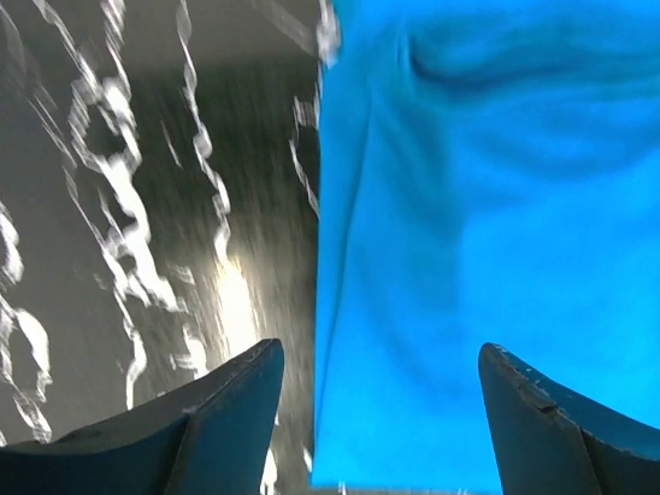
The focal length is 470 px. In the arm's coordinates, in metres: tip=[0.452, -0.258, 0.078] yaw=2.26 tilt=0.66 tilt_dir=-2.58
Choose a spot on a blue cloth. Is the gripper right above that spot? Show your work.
Blue cloth: pixel (547, 186)
Going straight down, the gripper lands at: (372, 316)
Error right in the image ≈ 0.070 m
Error up in the image ≈ 0.054 m
Image right, in the arm's axes = (cos(yaw), sin(yaw)) = (cos(2.26), sin(2.26)) = (-0.636, 0.772)
Image up, in the arm's axes = (-sin(yaw), cos(yaw)) = (-0.772, -0.636)
Move = error right × image right + error up × image up = 0.070 × (-0.636, 0.772) + 0.054 × (-0.772, -0.636) = (-0.086, 0.020) m
Target = tip + move = (0.452, -0.258) + (-0.086, 0.020) = (0.366, -0.238) m
Length of the move = √((-0.086)² + 0.020²) = 0.088 m
Lined up (within 0.02 m)? 0.088 ≥ 0.02, so no
